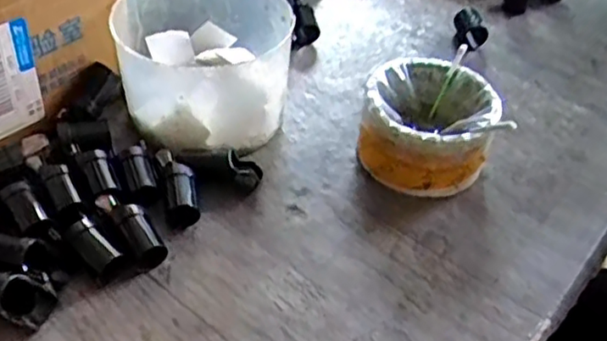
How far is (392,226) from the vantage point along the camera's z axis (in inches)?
15.72

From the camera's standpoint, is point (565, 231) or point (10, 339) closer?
point (10, 339)

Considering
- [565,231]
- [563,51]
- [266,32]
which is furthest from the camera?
[563,51]

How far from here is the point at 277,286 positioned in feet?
1.190

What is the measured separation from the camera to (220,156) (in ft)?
1.317

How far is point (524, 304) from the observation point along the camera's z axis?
36.5cm

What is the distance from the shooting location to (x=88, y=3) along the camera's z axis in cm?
40.1

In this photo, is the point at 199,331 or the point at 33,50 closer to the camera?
the point at 199,331

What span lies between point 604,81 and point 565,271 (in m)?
0.208

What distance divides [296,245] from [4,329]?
0.163 meters

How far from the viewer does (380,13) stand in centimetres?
56.5

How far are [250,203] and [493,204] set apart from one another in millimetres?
157

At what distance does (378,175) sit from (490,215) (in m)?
0.076

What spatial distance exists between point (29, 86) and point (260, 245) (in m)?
0.175

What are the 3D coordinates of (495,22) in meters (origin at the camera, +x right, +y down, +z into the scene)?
(0.168, -0.130, 0.565)

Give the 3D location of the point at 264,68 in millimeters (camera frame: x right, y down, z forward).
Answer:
(-25, -65, 413)

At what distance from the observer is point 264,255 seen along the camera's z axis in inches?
14.85

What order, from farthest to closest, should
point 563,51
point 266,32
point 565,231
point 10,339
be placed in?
point 563,51 → point 266,32 → point 565,231 → point 10,339

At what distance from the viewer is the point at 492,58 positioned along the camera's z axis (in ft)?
1.725

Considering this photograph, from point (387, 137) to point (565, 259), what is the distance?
129 millimetres

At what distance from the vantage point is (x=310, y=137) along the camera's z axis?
449 mm

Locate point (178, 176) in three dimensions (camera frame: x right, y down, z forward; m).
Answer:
(-0.076, 0.003, 0.393)
